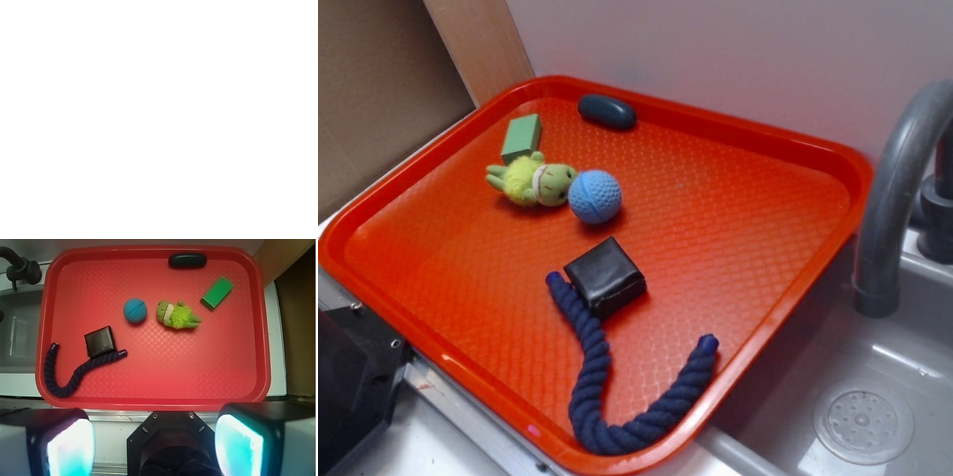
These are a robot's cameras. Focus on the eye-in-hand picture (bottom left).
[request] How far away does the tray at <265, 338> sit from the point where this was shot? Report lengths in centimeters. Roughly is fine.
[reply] 28 centimeters
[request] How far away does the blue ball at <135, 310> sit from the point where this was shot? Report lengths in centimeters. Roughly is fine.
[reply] 28 centimeters
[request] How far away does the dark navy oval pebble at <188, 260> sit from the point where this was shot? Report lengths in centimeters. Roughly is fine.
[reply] 30 centimeters
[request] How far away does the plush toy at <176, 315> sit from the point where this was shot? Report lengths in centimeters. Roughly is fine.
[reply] 28 centimeters
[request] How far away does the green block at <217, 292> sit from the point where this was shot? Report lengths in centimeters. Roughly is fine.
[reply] 30 centimeters
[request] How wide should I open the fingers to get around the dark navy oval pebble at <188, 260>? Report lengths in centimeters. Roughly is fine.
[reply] 3 centimeters
